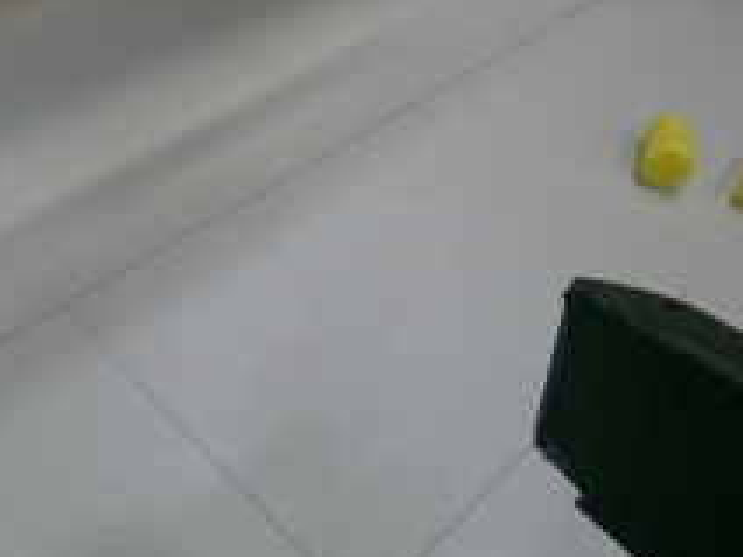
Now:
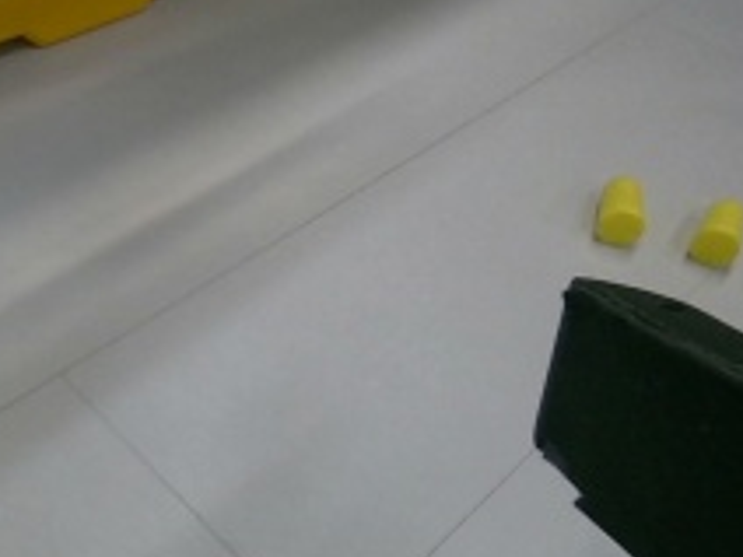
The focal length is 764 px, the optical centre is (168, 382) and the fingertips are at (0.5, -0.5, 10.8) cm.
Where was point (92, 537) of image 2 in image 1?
[101, 485]
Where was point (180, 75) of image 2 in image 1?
out of view
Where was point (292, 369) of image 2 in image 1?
[317, 308]
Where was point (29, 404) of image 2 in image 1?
[30, 338]
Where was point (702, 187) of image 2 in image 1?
out of view
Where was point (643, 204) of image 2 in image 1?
[690, 143]
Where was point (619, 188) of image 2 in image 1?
[665, 124]
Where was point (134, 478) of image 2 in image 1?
[147, 421]
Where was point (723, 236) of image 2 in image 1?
out of view
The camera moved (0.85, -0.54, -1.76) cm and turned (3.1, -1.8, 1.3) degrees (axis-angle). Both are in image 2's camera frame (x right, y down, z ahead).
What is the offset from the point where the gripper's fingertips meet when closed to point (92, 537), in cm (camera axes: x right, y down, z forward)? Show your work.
Match in image 1: (101, 485)
Lens distortion: small
Corrected for the turn = (101, 485) rotated by (-3.1, 1.8, -1.3) degrees = (127, 528)
Shift in x = 127 − 92 = 35 px
Pixels from centre = 127 − 168 = -41 px
Depth = (focal length × move right − pixels from centre × move ahead) ÷ shift = (764 × 0.85 − (-41) × (-1.76)) ÷ 35 = (649.4 − 72.16) ÷ 35 = 577.24 ÷ 35 = 16.5 cm
Right of the camera = (x − centre x) × depth ÷ focal length = (92 − 168) × 16.5 ÷ 764 = -1.6 cm
Down from the camera = (y − centre y) × depth ÷ focal length = (537 − 382) × 16.5 ÷ 764 = 3.3 cm
Offset = (right, down, depth) − fingertips = (-1.6, 3.3, 16.5) − (0.5, -0.5, 10.8) = (-2.1, 3.8, 5.7) cm
Between the fingers? no
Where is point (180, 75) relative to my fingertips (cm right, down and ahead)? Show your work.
Match in image 1: out of view, so can't triangulate
Depth ≈ 28.1 cm
Right of the camera = (x − centre x) × depth ÷ focal length = (180 − 168) × 28.1 ÷ 764 = 0.4 cm
Down from the camera = (y − centre y) × depth ÷ focal length = (75 − 382) × 28.1 ÷ 764 = -11.3 cm
Offset = (right, down, depth) − fingertips = (0.4, -11.3, 28.1) − (0.5, -0.5, 10.8) = (-0.1, -10.8, 17.3) cm
Between the fingers? no
